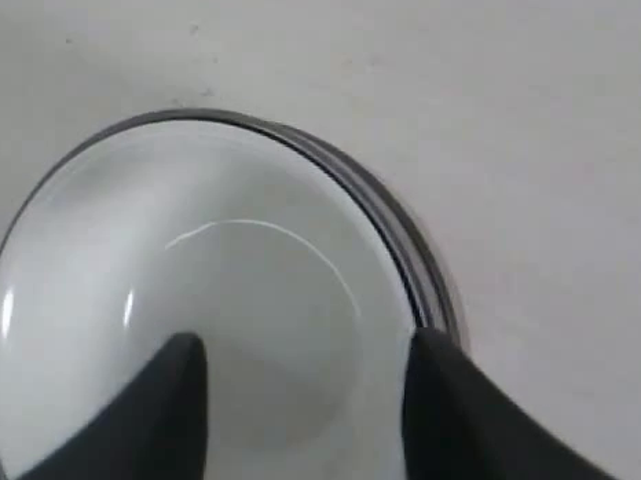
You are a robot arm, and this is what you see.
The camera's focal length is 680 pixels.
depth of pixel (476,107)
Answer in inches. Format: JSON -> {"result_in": 9.1}
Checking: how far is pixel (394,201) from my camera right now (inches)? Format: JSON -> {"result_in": 9.4}
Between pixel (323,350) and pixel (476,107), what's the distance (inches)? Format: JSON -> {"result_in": 3.8}
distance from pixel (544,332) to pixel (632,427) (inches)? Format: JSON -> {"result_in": 1.4}
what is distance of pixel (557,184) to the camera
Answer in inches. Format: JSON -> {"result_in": 8.7}
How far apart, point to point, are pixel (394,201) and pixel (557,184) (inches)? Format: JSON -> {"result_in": 2.1}
